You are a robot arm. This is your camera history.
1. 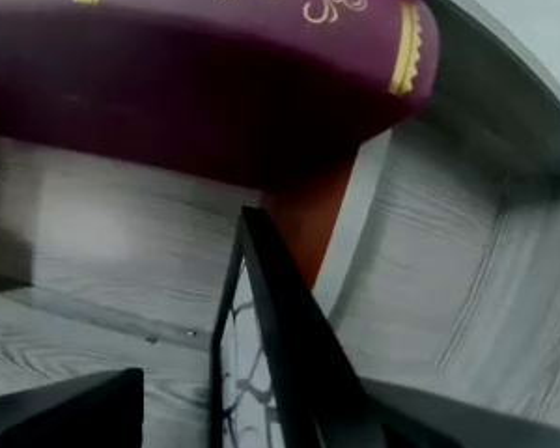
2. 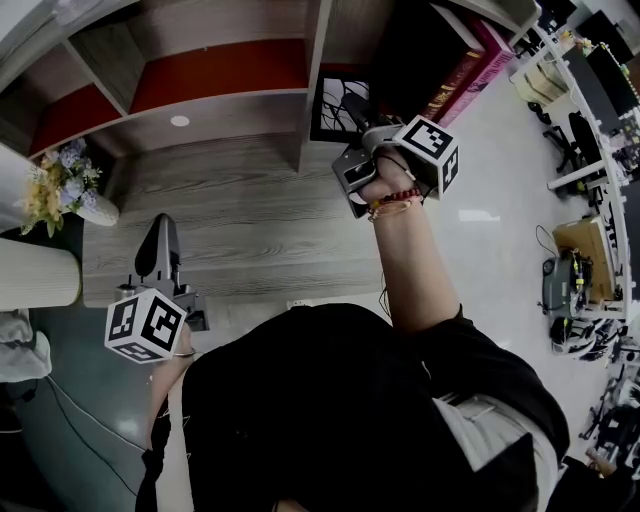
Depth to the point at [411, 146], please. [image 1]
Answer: Maybe 0.261 m.
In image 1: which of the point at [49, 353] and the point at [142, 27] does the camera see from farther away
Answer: I'd go with the point at [49, 353].
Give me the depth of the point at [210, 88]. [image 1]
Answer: Approximately 0.082 m.
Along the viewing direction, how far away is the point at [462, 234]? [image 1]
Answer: 0.298 m.
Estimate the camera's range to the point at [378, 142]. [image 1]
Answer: Close to 0.108 m.
